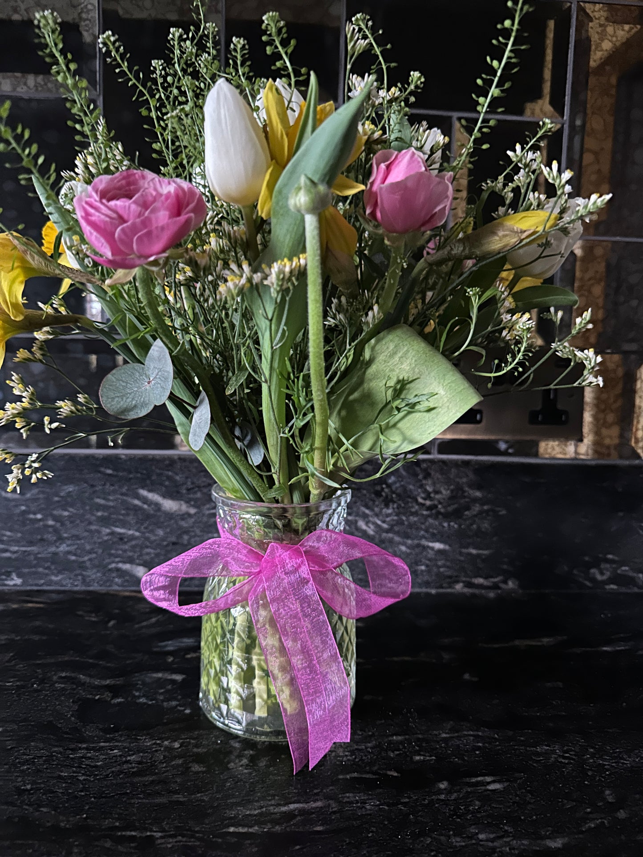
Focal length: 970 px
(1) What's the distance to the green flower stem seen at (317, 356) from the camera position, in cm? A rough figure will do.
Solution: That's 44 cm.
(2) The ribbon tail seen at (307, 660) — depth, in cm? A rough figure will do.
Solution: Its depth is about 51 cm.
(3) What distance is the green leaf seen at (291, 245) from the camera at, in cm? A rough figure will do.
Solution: Roughly 45 cm.
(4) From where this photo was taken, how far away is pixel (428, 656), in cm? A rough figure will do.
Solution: The camera is 66 cm from pixel (428, 656).
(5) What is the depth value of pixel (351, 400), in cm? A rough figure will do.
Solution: Close to 50 cm.
